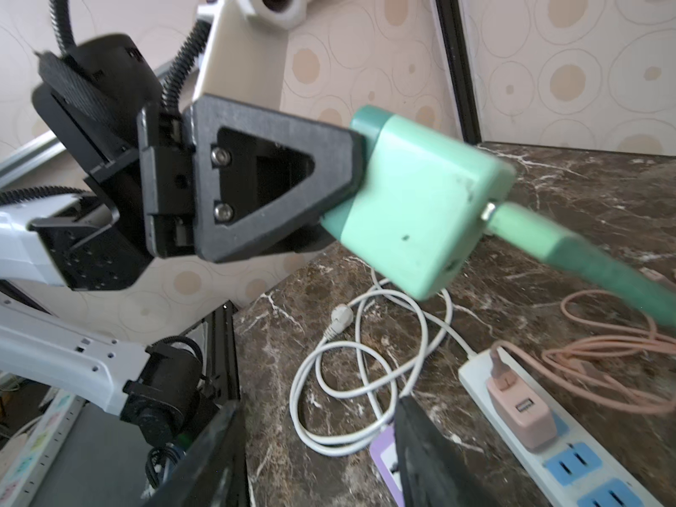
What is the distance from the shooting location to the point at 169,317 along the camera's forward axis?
0.639 meters

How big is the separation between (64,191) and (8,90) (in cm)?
39.4

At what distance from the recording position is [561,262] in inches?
2.61

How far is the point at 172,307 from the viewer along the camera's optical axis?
633mm

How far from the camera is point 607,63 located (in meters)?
0.469

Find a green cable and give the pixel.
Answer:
[617, 271]

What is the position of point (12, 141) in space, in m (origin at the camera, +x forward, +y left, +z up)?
(0.430, 0.533, 0.172)

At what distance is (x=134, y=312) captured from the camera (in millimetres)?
604

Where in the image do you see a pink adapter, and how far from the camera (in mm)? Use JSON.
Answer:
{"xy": [520, 408], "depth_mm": 219}

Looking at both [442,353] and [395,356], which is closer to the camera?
[442,353]

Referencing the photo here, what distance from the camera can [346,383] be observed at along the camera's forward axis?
382 millimetres

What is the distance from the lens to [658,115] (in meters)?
0.452

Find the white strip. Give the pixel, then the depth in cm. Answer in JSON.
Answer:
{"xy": [565, 448], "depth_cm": 23.1}

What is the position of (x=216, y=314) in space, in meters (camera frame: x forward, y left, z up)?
(0.651, 0.285, -0.133)

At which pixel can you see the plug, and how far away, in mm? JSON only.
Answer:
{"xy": [420, 197], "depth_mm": 77}

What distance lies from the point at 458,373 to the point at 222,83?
1.127 feet

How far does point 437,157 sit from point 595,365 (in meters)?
0.331

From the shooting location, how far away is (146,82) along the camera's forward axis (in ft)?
0.502

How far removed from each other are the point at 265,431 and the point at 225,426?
1.178 feet

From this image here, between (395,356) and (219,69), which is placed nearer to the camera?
(219,69)

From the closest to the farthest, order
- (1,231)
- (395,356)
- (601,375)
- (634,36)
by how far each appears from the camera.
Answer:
(1,231) < (601,375) < (395,356) < (634,36)
